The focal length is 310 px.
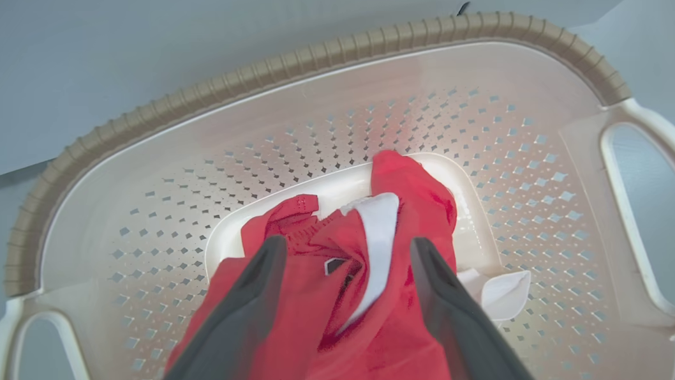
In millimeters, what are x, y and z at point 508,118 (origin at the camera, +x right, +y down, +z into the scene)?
(93, -39, 165)

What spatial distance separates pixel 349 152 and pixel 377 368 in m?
0.138

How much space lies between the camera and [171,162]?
0.519 feet

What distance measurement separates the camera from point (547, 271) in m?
0.185

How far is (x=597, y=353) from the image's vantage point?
0.498 ft

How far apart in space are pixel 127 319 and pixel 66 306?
0.038 meters

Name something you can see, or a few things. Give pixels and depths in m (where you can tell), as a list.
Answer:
- cream basket (328, 60): 0.134 m
- crumpled red-and-white clothes (392, 354)

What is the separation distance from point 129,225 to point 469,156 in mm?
215

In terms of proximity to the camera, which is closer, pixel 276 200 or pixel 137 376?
pixel 137 376

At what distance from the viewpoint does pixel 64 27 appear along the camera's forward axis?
0.404ft

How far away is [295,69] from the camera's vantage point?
0.439 feet

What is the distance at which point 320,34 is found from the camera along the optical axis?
18.0 centimetres

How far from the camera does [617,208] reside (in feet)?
0.431

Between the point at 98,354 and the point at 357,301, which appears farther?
the point at 98,354

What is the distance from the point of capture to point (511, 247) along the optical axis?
0.211 m

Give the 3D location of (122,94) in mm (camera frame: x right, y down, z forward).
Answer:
(-122, -54, 179)

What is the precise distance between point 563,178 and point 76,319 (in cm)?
25.6

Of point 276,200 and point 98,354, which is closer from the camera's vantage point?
point 98,354
